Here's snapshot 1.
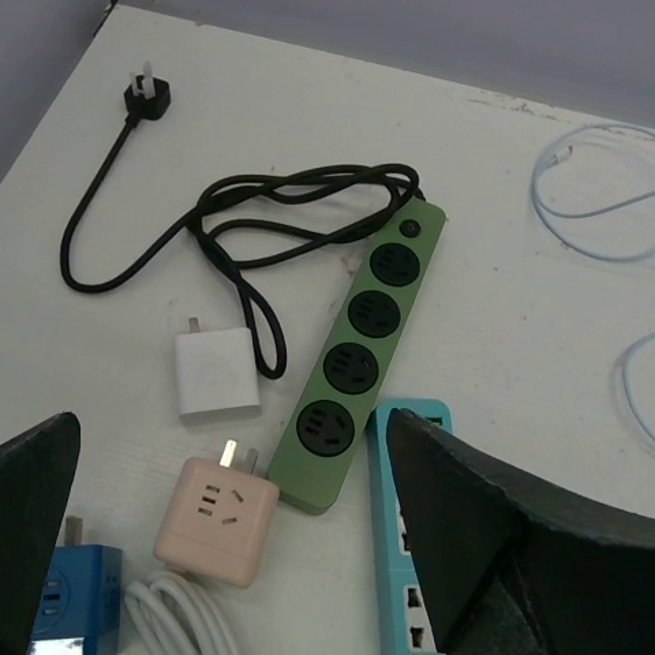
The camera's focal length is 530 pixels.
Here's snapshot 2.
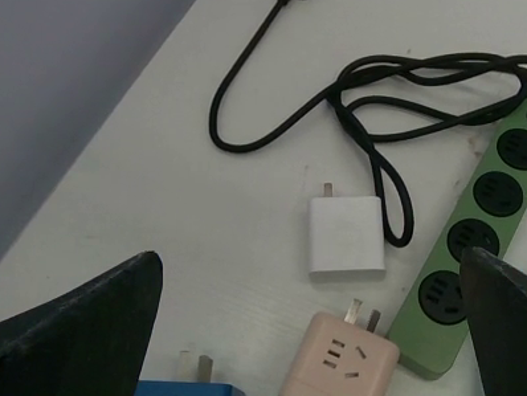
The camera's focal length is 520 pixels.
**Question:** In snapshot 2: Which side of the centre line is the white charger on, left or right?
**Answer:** right

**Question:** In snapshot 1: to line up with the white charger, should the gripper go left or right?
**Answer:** left

